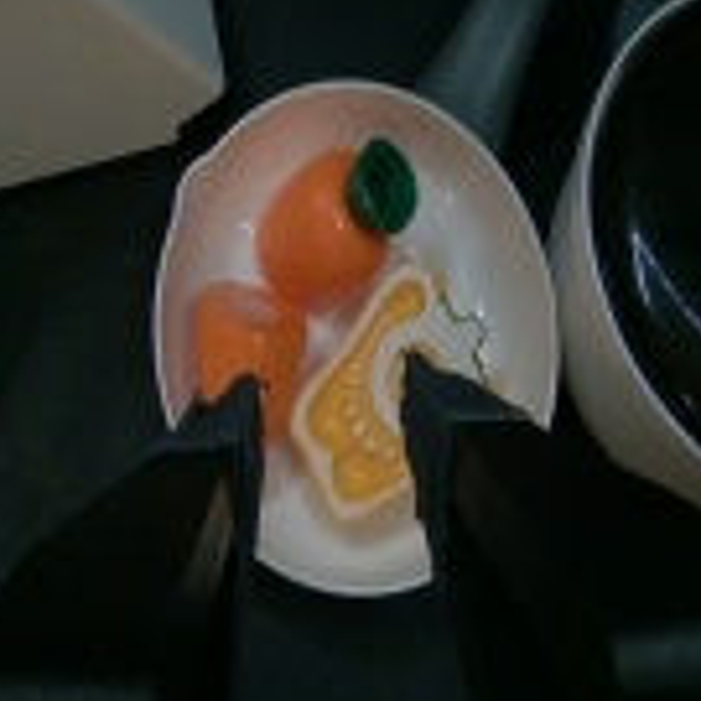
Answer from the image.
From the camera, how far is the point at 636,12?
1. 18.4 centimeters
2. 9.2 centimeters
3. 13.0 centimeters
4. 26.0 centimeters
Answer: 4
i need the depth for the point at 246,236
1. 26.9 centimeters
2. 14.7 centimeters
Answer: 1
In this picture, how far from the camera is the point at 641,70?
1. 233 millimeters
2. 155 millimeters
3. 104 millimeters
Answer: 1
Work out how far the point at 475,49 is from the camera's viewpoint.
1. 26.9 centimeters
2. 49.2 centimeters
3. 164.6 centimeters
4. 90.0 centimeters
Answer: 1
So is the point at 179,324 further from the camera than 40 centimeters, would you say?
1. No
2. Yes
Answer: 1
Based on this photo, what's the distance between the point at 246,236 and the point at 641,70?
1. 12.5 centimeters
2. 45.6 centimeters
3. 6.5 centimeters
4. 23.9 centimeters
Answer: 1
